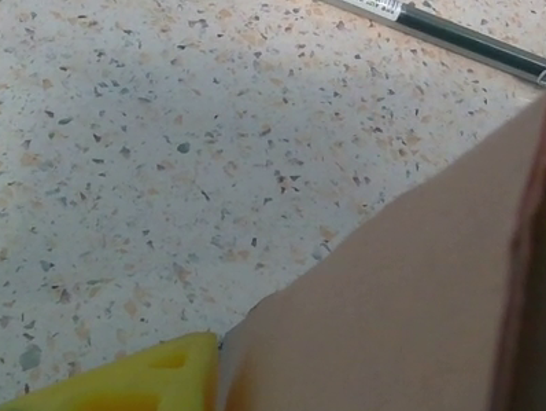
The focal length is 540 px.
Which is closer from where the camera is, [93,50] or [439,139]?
[93,50]

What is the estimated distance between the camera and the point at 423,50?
0.182 meters

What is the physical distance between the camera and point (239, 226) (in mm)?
139

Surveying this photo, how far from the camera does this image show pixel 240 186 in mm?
143

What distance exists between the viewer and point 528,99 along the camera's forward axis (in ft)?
0.608

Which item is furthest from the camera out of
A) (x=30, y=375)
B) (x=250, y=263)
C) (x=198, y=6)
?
(x=198, y=6)

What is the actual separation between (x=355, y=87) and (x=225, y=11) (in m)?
0.048

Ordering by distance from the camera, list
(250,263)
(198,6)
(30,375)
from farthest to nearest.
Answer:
(198,6)
(250,263)
(30,375)

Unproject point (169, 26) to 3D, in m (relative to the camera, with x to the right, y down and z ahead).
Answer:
(-0.031, -0.054, 0.156)

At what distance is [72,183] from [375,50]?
0.106 meters

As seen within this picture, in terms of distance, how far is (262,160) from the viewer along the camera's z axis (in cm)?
14.8

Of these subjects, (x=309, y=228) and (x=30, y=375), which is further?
(x=309, y=228)

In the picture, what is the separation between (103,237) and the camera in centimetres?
12.8

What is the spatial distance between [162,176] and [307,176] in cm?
4.0

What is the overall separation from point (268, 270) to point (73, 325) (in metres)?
0.048

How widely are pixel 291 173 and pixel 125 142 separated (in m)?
0.046

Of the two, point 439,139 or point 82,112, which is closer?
point 82,112

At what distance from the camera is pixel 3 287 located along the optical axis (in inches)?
4.61

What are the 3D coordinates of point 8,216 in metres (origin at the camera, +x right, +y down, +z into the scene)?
(-0.063, 0.003, 0.123)

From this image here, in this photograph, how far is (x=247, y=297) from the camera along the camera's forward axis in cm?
13.2

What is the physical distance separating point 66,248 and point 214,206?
0.038 metres

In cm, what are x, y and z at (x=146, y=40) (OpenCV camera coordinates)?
(-3.7, -4.9, 15.2)

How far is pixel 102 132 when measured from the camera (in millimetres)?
138
